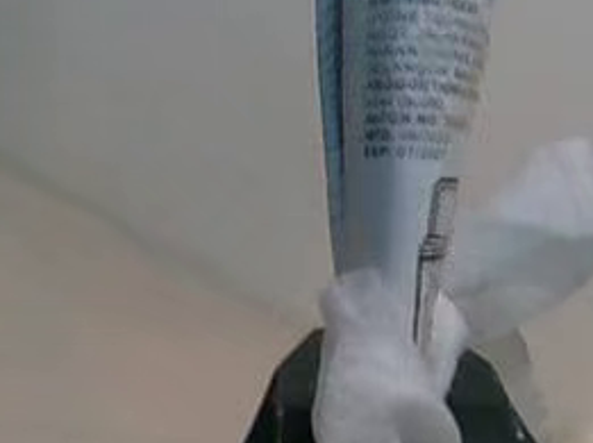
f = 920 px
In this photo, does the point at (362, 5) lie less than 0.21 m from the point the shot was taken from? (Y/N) Y
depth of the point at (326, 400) Around 0.074 m.
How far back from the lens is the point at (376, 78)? The point at (376, 78) sits about 0.084 m away.
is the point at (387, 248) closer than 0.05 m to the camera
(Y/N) N
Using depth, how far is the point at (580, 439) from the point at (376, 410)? Just about 1.000 m.
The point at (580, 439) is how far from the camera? That's 1.000 m.
